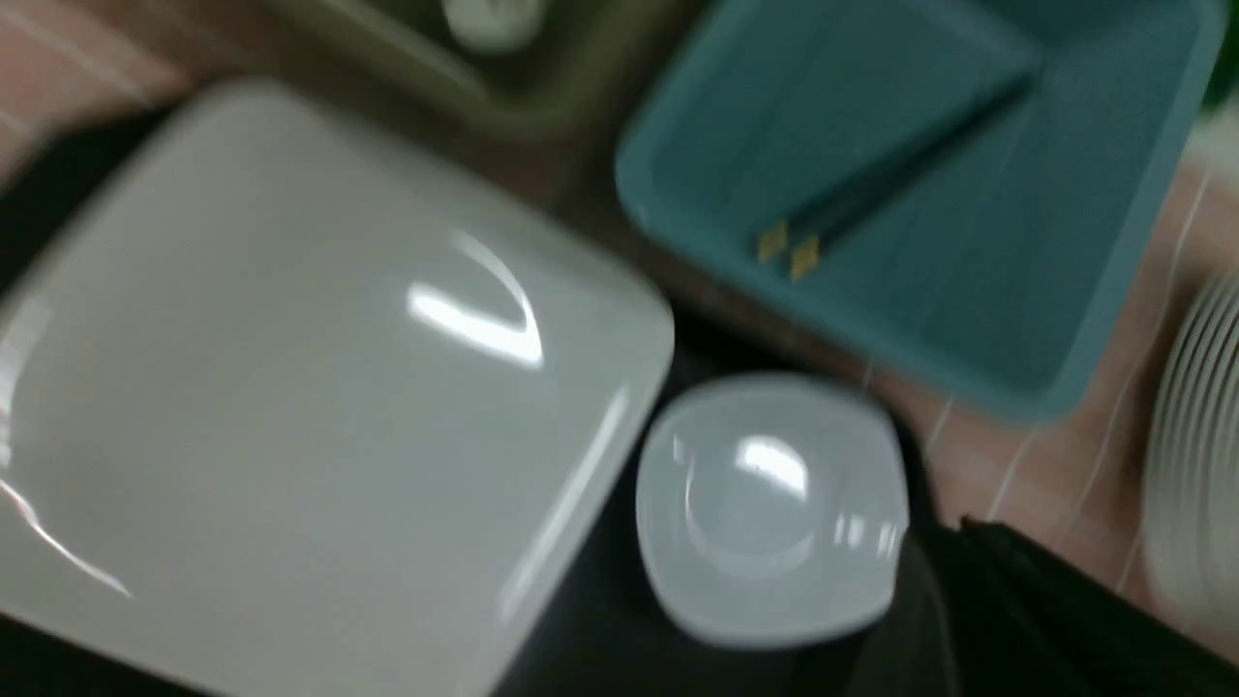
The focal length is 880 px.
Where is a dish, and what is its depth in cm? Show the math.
Location: (770, 508)
Opposite edges: (760, 374), (783, 649)
Size in the image = sqrt((783 - 760)^2 + (649 - 374)^2) = 276 px
Real size ≈ 12.0 cm
Depth = focal length * real size / size in the image = 880 * 12.0 / 276 = 38.3 cm
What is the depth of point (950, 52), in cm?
44.6
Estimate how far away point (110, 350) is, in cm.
31.9
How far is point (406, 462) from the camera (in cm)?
34.4
